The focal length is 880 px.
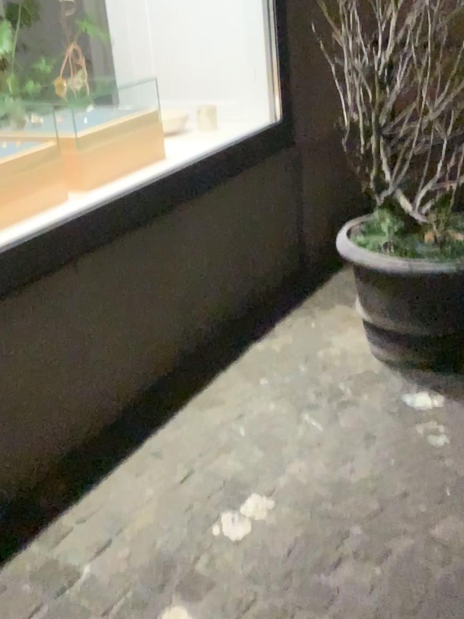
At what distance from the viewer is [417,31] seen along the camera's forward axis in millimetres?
2744

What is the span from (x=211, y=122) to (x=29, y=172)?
118cm

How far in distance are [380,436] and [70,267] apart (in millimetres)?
1010

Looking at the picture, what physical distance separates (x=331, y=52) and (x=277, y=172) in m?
0.55

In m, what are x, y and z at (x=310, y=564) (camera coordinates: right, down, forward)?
(0.18, 0.59, 2.06)

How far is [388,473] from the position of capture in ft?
7.84

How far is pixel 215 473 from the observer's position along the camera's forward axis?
239 cm

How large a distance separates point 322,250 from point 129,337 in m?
1.38

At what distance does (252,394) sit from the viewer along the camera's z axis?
9.23 feet

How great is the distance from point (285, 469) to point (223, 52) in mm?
1871

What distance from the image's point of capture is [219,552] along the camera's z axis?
2100 millimetres

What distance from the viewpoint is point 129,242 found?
8.77 feet

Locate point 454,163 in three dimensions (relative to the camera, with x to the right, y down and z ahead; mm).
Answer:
(769, -502, 3015)

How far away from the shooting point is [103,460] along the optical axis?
2539mm

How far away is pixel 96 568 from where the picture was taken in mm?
2052

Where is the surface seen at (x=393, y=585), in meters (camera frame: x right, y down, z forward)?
(0.36, 0.62, 2.00)

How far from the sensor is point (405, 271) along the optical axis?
2662 mm
